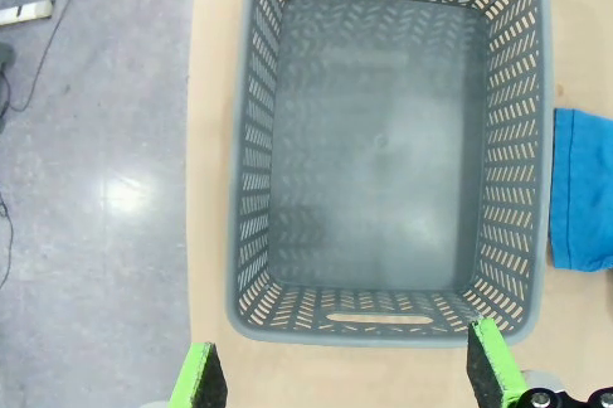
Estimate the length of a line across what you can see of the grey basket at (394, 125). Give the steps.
Actual size ≈ 21.9 cm
Edges: (236, 126), (550, 144)
Size in the image = √((550 − 236)² + (144 − 126)²) = 315 px
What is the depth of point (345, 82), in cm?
41.5
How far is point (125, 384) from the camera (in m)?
1.306
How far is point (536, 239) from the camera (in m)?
0.307
